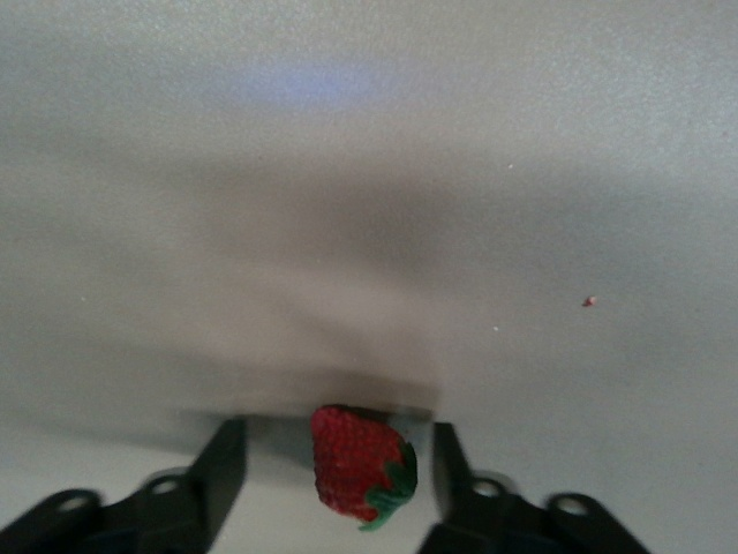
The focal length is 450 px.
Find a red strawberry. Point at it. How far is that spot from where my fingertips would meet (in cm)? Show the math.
Where the fingertips would meet: at (342, 441), depth ~ 16.4 cm
Red strawberry: at (364, 462), depth ~ 13.2 cm
Forward = object depth - fingertip depth = 13.2 - 16.4 = -3.2 cm
Right of the fingertips ~ 0.9 cm
Down from the fingertips ~ -0.6 cm
Straight-line distance = sqrt(forward**2 + right**2 + down**2) = sqrt((-3.2)**2 + 0.9**2 + (-0.6)**2) = 3.4 cm
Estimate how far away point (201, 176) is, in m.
0.125
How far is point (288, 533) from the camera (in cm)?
17.5
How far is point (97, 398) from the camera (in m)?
0.150
